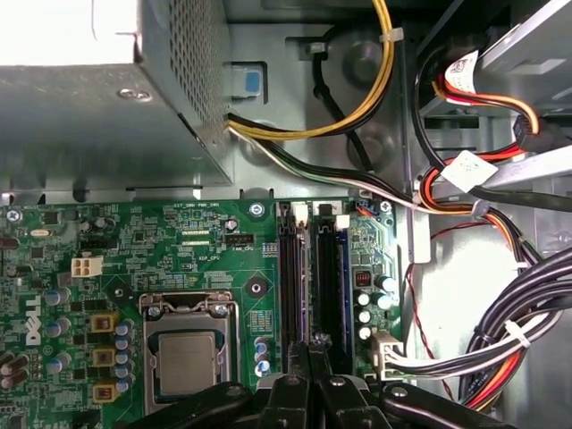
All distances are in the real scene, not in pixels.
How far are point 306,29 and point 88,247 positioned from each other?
178 millimetres

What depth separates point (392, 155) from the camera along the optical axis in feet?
0.700

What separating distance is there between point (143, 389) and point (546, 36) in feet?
0.782

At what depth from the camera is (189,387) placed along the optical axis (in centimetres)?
18.7

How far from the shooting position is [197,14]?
10.9 centimetres

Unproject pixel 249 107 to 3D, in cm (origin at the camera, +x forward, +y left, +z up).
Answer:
(21.2, 2.1, 6.7)

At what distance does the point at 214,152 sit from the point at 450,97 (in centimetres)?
10.5

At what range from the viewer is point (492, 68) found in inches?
5.75

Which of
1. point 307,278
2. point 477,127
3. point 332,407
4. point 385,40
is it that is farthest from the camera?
point 477,127

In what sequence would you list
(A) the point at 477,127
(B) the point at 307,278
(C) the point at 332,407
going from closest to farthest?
(C) the point at 332,407
(B) the point at 307,278
(A) the point at 477,127

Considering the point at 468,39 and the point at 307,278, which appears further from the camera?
the point at 307,278

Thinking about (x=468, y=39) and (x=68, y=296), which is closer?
(x=468, y=39)

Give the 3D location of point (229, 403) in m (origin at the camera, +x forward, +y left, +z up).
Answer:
(0.097, 0.015, -0.051)

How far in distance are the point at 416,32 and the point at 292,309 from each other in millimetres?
179

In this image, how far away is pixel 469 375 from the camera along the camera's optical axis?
0.517 feet

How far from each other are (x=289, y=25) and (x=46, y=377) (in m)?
0.244

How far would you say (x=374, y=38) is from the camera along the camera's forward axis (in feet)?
0.707

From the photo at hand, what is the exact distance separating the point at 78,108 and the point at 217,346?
14.6cm

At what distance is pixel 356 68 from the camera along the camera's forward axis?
0.705 feet

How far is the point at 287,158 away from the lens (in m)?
0.191

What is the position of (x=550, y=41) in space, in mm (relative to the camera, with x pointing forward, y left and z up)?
(127, -96, 64)

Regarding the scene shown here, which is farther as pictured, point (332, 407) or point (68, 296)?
point (68, 296)

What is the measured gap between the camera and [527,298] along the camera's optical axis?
14.9cm
